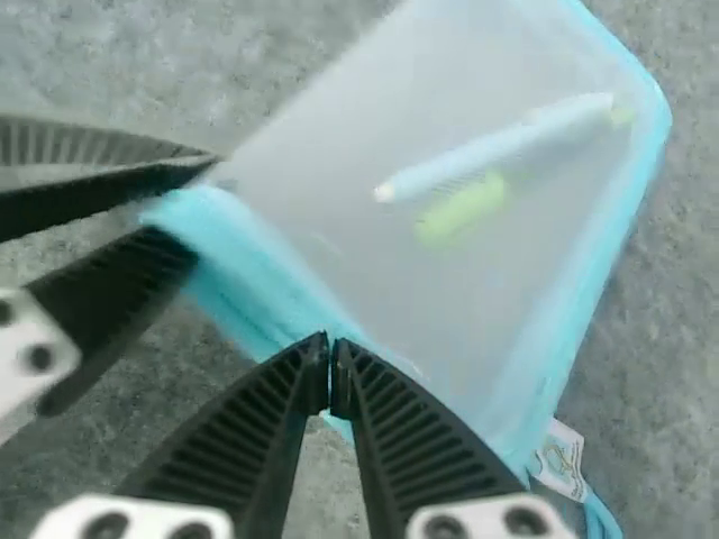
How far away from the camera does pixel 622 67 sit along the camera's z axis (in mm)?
255

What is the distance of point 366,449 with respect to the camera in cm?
9.9

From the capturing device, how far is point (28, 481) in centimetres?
20.1

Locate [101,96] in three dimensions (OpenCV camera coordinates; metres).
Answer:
(-0.117, -0.076, 0.222)

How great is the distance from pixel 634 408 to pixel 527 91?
0.155 meters

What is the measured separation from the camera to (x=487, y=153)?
23.2 centimetres

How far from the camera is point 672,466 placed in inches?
8.91

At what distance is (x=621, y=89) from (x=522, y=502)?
24.0 cm

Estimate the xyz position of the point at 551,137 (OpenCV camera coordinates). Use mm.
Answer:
(86, -63, 242)

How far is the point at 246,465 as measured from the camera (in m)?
0.089

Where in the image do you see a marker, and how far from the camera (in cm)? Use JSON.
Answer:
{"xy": [461, 212], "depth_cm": 22.0}

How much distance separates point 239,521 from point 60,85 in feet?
0.718

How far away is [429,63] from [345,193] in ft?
0.239

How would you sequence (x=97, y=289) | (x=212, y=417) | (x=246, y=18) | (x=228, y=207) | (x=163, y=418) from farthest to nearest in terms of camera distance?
(x=246, y=18) → (x=163, y=418) → (x=228, y=207) → (x=97, y=289) → (x=212, y=417)

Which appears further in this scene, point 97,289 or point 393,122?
point 393,122

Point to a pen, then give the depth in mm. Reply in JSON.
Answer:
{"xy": [506, 139], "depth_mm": 237}

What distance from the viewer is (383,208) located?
214 millimetres

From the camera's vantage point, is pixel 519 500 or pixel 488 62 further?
pixel 488 62

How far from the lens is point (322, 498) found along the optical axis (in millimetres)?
210
